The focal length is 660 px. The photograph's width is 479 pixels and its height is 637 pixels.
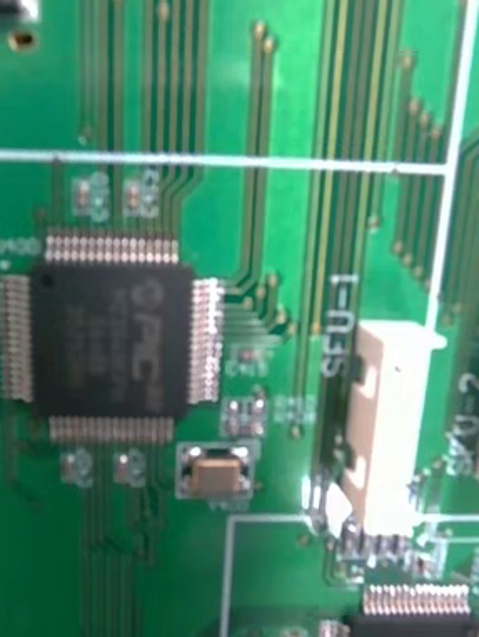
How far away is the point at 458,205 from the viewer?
43mm

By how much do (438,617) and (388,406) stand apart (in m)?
0.02

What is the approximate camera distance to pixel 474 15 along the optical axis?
4.1 cm

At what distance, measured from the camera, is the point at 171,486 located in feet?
0.14

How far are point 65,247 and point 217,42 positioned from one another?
1.5 cm

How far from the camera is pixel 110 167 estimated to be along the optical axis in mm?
39

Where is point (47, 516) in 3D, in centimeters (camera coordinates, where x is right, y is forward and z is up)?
(-1.3, 4.3, -1.4)

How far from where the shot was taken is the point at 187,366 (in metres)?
0.04

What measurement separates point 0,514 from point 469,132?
39 mm

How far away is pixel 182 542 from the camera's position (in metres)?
0.04

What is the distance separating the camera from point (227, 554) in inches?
1.79

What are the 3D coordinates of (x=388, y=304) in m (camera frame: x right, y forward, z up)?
(0.009, 0.043, 0.001)

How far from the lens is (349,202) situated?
1.64 inches

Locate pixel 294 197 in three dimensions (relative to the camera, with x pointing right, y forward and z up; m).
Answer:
(0.003, 0.041, 0.007)

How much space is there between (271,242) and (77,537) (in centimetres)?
2.4

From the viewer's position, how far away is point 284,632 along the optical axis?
0.05 metres
